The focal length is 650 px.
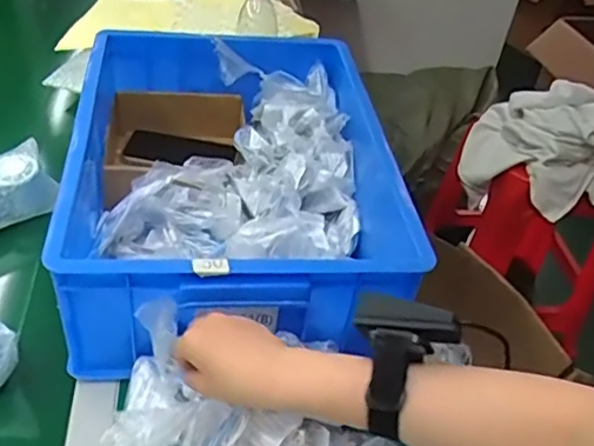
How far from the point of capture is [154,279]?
1.844 feet

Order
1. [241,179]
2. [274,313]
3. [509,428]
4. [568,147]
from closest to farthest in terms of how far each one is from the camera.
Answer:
[509,428] → [274,313] → [241,179] → [568,147]

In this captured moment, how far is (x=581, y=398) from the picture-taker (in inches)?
15.27

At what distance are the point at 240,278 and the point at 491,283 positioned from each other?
34.97 inches

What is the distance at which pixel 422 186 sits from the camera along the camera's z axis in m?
1.83

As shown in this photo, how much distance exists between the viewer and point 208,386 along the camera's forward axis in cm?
49.7

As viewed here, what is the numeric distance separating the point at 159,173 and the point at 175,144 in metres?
0.25

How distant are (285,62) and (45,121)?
877mm

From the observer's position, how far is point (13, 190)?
0.78 m

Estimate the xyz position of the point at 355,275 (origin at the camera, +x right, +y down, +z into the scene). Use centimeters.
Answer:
(5.3, 4.8, 59.0)

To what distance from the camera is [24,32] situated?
157.5 centimetres

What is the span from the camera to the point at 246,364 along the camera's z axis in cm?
47.0

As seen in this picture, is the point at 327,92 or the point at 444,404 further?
the point at 327,92

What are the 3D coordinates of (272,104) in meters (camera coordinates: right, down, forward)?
(-0.033, -0.156, 0.856)

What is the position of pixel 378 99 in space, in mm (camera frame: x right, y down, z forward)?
(257, -392, 2085)

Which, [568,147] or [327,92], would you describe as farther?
[568,147]

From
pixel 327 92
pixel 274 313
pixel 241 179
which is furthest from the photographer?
pixel 327 92

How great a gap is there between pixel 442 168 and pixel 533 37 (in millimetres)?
1077

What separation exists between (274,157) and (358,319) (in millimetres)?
419

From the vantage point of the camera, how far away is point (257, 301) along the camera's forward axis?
58.2 cm

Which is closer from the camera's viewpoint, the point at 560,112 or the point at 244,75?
the point at 244,75

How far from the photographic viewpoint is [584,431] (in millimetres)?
365

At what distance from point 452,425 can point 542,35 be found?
8.074 ft
